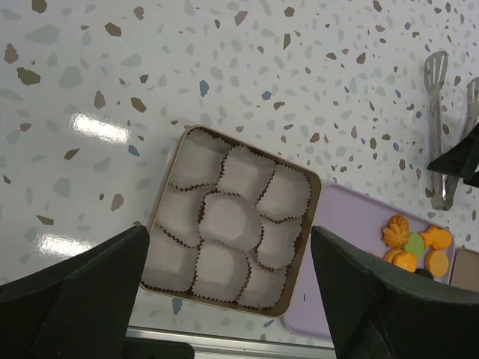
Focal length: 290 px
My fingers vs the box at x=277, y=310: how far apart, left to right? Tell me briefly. Roughly 49 mm right.
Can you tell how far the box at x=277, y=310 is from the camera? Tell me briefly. 357 mm, roughly.
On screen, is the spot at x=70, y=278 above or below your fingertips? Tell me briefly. The spot at x=70, y=278 appears below the fingertips in the camera image.
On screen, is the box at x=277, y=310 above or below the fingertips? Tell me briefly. The box at x=277, y=310 appears below the fingertips in the image.
